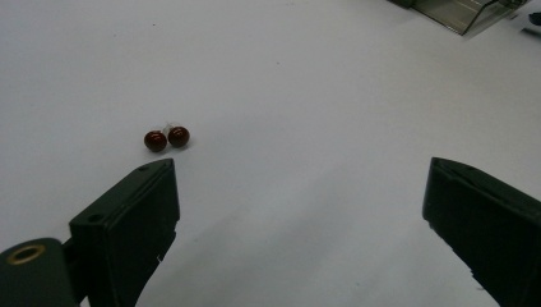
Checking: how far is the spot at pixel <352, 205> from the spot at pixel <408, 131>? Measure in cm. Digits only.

7.6

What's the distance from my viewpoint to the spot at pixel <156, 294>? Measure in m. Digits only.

0.109

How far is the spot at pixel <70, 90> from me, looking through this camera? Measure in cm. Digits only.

17.5

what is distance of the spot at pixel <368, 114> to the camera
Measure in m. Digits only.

0.190

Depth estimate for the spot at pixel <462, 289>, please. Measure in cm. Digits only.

12.2

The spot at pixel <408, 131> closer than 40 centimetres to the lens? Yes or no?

yes

